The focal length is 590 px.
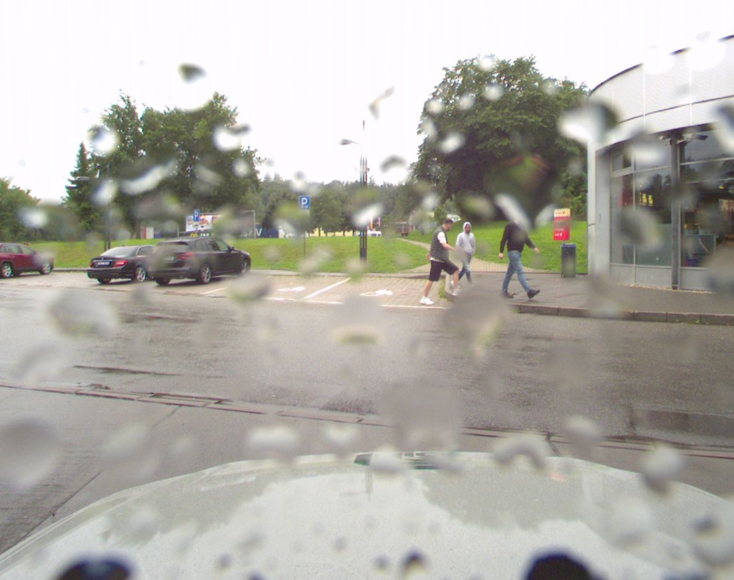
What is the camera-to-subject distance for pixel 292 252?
3007cm

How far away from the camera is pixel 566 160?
40.8m

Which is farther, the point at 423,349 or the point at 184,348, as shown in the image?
the point at 184,348

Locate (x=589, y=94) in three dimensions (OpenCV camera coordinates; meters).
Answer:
(6.54, -5.67, 16.62)

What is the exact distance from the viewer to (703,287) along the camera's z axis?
1309 centimetres

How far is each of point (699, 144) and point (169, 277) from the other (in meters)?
16.5

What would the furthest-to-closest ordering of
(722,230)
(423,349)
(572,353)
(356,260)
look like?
(356,260)
(722,230)
(423,349)
(572,353)

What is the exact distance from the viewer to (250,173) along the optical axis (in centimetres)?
5346

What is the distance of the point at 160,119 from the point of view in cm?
4955

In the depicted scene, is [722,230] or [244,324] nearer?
[244,324]

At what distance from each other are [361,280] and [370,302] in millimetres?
5924

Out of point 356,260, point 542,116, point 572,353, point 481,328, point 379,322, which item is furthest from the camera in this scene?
point 542,116

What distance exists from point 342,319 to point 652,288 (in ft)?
25.0

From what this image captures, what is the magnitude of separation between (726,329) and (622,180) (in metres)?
8.41

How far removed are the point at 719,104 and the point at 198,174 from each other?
4475 centimetres

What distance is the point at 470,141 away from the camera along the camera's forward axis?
48.2m

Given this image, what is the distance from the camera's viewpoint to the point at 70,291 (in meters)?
19.8

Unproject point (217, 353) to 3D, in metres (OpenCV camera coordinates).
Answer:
(-1.99, 0.81, 8.14)

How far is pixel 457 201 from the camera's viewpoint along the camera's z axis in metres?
52.9

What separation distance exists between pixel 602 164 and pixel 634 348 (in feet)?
33.2

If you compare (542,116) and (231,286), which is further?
(542,116)

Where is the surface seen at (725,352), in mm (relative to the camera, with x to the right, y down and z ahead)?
(4479, 766, 7317)

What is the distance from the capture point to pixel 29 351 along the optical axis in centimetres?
849
